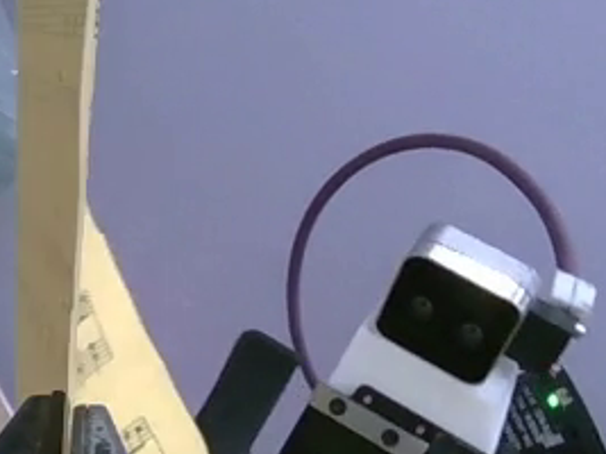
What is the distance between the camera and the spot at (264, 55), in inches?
about 31.3 in
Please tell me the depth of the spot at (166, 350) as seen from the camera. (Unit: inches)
about 32.6 in
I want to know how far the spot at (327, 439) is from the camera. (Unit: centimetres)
about 34.3 cm
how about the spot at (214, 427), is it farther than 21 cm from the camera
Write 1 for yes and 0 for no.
1
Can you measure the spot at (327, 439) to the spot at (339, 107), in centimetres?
about 47.2 cm
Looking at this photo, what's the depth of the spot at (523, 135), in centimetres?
about 75.5 cm
